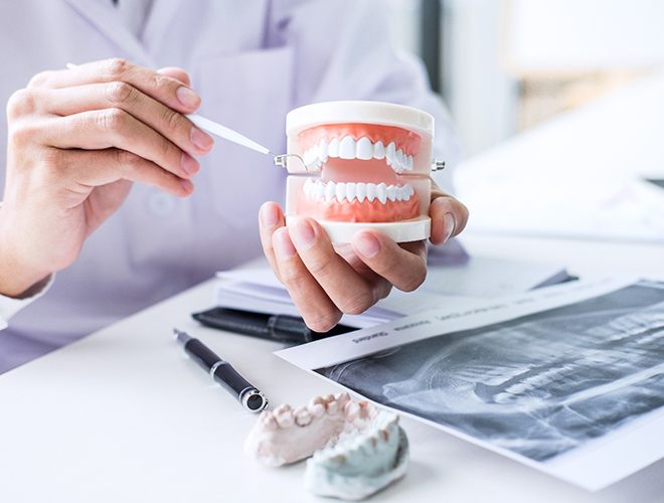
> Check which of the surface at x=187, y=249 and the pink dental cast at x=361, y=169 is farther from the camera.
surface at x=187, y=249
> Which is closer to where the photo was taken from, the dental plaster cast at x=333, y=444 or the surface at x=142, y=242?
dental plaster cast at x=333, y=444
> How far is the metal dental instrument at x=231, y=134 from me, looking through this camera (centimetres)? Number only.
53.7
